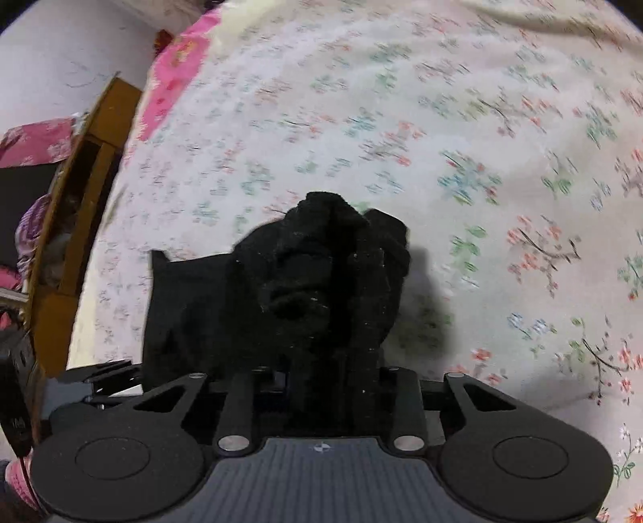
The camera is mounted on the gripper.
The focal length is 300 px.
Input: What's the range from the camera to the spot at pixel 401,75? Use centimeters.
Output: 24.3
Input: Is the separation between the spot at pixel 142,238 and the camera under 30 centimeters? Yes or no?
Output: no
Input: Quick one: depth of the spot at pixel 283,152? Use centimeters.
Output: 29.7
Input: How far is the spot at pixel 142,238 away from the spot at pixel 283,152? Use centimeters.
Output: 30.6
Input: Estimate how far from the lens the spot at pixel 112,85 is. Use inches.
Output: 34.7
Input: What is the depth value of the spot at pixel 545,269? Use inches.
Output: 6.1
